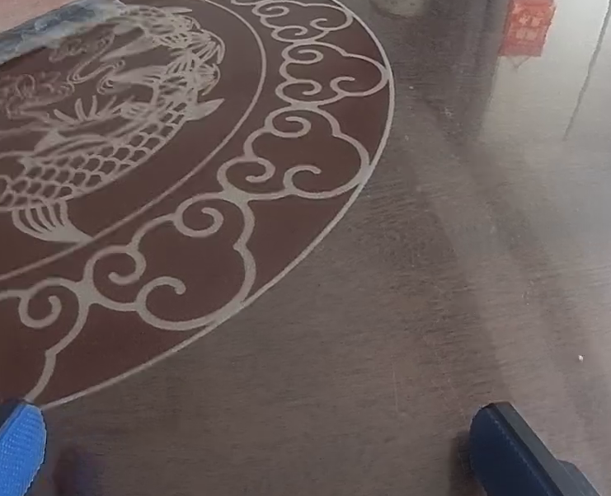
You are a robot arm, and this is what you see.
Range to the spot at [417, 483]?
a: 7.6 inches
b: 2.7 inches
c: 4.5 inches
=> c
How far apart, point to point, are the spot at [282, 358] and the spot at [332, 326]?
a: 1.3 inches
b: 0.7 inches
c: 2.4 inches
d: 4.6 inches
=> b
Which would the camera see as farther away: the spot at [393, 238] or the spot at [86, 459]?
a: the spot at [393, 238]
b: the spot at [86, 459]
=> a
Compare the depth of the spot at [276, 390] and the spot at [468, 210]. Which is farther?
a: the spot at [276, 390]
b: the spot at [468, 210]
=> b
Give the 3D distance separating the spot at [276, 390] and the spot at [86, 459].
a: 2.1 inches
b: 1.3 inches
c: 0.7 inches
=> a
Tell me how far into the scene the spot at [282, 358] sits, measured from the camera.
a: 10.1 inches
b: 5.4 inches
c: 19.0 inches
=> b
